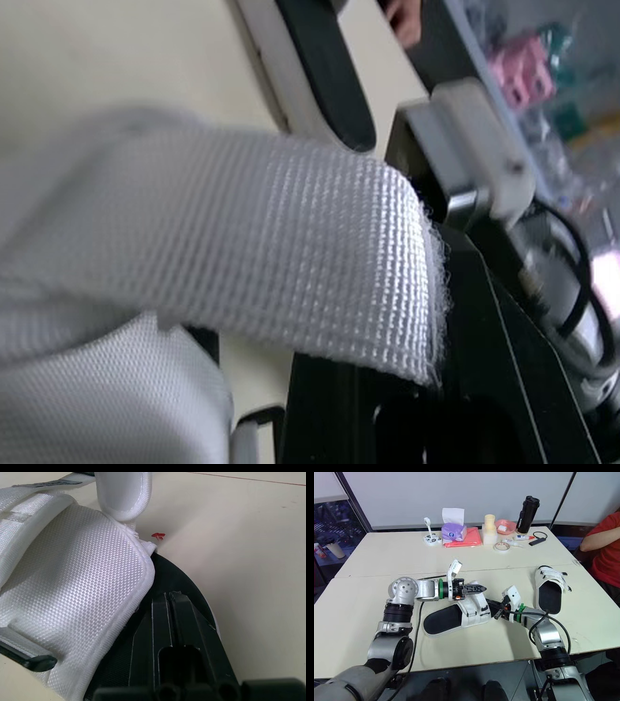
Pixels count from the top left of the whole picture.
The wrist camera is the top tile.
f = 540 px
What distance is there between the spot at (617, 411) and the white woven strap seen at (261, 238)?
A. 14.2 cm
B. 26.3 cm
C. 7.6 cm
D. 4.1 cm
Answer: B
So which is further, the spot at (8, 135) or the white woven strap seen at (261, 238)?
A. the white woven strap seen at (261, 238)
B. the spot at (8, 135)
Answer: B
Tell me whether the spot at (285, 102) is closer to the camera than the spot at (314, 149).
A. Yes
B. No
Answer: B
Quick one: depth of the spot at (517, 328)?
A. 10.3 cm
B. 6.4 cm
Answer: B
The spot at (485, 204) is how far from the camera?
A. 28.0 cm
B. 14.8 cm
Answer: B
